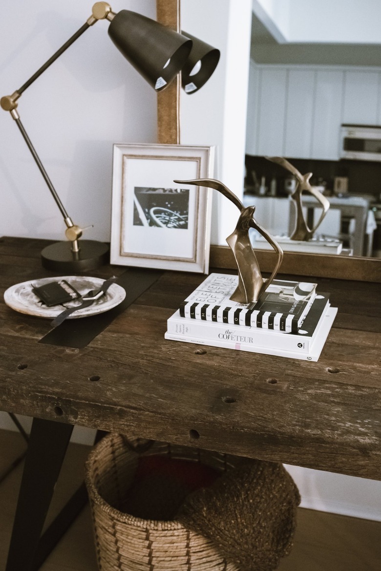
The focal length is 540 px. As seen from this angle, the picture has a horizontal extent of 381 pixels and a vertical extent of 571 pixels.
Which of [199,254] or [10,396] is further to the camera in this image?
[199,254]

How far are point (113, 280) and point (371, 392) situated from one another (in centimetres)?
61

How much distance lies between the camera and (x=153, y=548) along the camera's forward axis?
1136mm

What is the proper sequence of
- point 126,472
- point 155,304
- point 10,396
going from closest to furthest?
point 10,396, point 155,304, point 126,472

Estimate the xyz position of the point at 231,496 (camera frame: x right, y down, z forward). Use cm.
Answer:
(9, 45, 115)

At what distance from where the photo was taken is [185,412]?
0.78m

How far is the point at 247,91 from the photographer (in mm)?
1280

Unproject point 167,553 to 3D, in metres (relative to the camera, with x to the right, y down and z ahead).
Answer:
(-0.05, 0.57, 1.14)

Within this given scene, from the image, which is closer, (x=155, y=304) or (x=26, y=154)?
(x=155, y=304)

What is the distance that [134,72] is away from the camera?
1.42m

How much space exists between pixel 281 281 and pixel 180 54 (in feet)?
1.82

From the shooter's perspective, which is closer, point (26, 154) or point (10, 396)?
point (10, 396)

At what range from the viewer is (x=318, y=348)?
95 cm

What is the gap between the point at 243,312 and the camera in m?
0.97

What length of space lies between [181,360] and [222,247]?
1.74ft

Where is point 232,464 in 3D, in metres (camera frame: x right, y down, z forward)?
(0.11, 0.47, 1.41)

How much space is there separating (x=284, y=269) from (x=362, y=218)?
0.74ft

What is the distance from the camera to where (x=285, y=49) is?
122 cm

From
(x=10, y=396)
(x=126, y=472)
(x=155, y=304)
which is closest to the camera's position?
(x=10, y=396)

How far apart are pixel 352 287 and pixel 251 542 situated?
24.0 inches

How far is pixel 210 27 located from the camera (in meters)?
1.30

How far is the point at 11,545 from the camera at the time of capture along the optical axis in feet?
3.59

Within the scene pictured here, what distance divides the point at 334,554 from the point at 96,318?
947 millimetres
